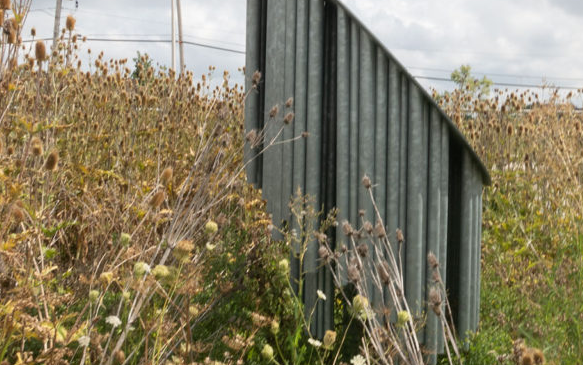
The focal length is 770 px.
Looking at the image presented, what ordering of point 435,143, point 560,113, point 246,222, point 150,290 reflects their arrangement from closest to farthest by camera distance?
point 150,290 → point 435,143 → point 246,222 → point 560,113

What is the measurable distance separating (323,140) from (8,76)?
157cm

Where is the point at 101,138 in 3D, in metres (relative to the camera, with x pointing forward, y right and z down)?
(5.68, -1.38, -0.32)

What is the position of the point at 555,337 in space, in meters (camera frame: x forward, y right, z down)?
(3.63, 1.24, 0.73)

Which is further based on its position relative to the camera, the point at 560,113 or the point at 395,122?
the point at 560,113

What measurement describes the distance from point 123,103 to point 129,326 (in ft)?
14.9

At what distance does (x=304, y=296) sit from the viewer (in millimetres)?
3938

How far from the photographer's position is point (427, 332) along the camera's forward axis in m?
3.75

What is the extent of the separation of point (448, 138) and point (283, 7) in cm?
108

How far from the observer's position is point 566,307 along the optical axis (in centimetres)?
402

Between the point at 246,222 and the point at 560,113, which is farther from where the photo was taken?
the point at 560,113

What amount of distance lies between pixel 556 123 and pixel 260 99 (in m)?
3.16

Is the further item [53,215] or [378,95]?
[53,215]

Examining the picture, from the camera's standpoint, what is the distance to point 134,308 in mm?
2440

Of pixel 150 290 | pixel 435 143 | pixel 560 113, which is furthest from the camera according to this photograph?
pixel 560 113

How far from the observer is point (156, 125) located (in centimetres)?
630

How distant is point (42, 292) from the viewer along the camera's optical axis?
304cm

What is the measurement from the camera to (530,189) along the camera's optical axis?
6.02m

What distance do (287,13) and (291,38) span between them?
0.43ft

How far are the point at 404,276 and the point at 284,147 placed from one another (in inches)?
35.1

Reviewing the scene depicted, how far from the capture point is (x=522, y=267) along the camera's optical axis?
5.01 meters

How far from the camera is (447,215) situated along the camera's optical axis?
155 inches

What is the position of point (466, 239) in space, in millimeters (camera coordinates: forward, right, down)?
(3925, 891, 289)
